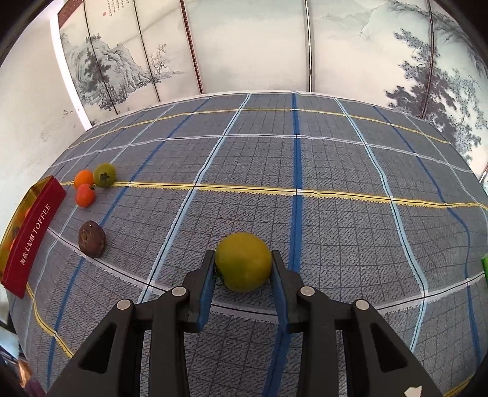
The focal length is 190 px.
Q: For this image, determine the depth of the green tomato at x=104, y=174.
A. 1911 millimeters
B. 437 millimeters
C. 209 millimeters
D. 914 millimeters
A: C.
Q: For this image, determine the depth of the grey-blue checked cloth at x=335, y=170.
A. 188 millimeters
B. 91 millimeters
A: A.
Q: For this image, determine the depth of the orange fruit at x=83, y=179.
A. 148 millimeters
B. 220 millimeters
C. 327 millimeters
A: B.
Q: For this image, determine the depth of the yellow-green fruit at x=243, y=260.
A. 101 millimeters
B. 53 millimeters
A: A.
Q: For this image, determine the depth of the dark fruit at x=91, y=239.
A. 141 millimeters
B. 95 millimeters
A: A.
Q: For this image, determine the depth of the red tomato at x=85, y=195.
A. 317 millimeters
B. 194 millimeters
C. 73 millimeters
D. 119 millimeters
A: B.
